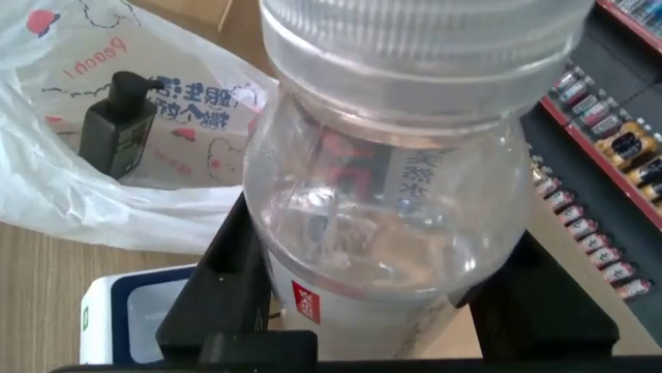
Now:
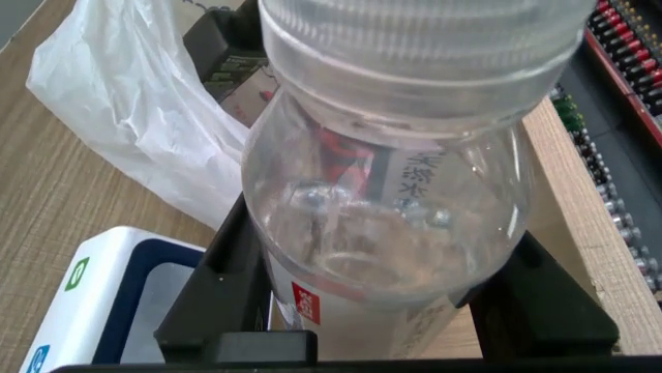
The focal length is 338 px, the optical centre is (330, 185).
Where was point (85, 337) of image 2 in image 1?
[103, 349]
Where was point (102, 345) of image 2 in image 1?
[115, 349]
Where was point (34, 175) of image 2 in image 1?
[29, 272]
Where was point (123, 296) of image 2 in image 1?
[116, 318]
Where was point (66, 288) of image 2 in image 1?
[84, 329]
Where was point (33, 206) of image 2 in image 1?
[39, 291]
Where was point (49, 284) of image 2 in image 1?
[74, 333]
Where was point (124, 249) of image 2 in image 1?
[105, 291]
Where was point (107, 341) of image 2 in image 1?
[117, 346]
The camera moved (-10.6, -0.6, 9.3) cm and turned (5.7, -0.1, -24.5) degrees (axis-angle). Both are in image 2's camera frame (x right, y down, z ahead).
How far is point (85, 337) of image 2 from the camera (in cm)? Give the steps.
Match in image 1: (103, 349)
Lens distortion: small
Without the rotation = (103, 349) rotated by (-5.7, 0.1, 24.5) degrees = (38, 275)
Parallax in y = 275 - 337 = -62 px
Pixels from centre = 275 - 185 = 90 px
Depth = (focal length * move down - pixels from centre * move ahead) / parallax = (338 * (-0.6) - 90 * 9.3) / (-62) = (-202.8 - 837) / (-62) = -1039.8 / (-62) = 16.8 cm
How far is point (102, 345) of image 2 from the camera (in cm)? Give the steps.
Match in image 1: (115, 349)
Lens distortion: small
Without the rotation = (115, 349) rotated by (-5.7, 0.1, 24.5) degrees = (50, 281)
Parallax in y = 281 - 345 = -64 px
Pixels from centre = 281 - 185 = 96 px
Depth = (focal length * move down - pixels from centre * move ahead) / parallax = (338 * (-0.6) - 96 * 9.3) / (-64) = (-202.8 - 892.8) / (-64) = -1095.6 / (-64) = 17.1 cm
